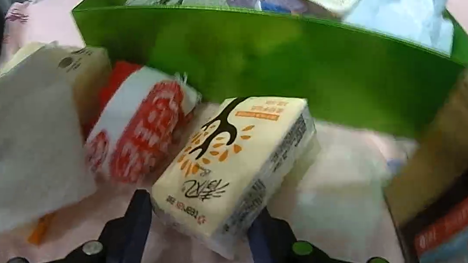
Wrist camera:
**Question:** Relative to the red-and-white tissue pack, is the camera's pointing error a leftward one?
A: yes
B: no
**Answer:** B

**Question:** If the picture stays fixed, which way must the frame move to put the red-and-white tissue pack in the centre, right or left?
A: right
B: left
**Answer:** B

